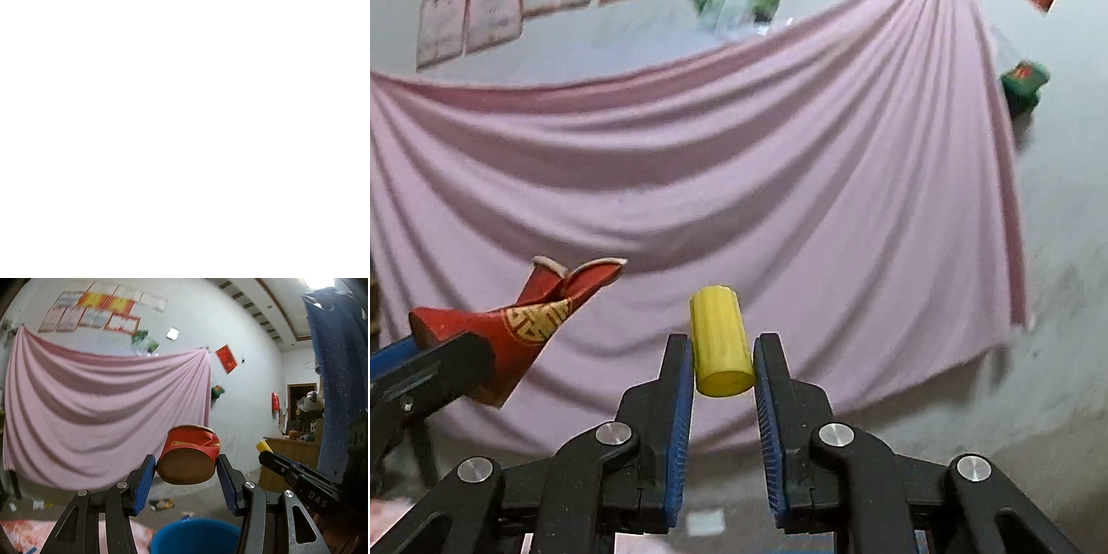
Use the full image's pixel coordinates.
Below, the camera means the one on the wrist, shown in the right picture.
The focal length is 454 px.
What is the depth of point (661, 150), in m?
1.072
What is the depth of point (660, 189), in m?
1.085
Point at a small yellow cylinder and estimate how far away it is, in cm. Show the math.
Location: (719, 350)
Opposite edges: (692, 344), (746, 338)
Apparent size = √((746 − 692)² + (344 − 338)²) = 54 px
True size ≈ 1.4 cm
Distance = focal length × true size / apparent size = 454 × 1.4 / 54 = 11.8 cm
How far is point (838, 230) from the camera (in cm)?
105.5
